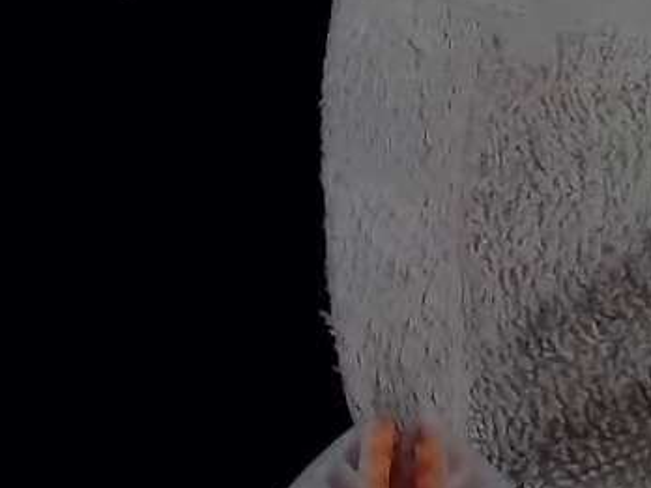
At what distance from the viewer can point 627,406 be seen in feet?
0.501

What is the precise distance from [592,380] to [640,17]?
6.5 centimetres

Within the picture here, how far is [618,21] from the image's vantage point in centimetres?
17.1

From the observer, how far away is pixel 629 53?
169mm

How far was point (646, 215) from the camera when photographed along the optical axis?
162 millimetres

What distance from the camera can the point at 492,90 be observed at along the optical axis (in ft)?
0.533

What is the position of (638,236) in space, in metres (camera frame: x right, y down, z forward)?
(0.050, -0.001, 0.161)

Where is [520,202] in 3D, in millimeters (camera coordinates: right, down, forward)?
(30, -6, 159)

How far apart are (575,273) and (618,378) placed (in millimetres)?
18

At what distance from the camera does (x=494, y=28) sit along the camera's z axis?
165 mm

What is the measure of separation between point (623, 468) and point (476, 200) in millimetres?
47

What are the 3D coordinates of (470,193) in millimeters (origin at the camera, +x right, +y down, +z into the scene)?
(22, -8, 158)

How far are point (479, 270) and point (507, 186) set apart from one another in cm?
1.5

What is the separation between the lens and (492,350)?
0.152 meters

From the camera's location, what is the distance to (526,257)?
15.7 centimetres

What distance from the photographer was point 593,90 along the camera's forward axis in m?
0.167
